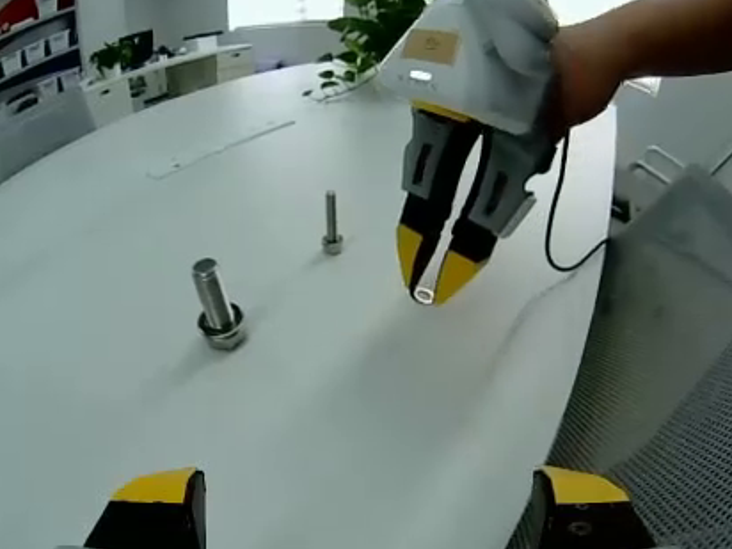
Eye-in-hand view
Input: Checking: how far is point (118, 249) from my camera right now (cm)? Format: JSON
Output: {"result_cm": 35.2}
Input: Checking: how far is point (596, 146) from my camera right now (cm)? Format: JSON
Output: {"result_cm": 76.8}
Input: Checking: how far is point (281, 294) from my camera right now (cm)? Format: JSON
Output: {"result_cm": 30.5}
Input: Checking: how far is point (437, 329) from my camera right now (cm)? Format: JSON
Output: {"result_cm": 28.3}
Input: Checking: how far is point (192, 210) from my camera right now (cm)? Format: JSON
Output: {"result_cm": 41.3}
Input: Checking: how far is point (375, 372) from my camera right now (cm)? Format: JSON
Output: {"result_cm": 24.9}
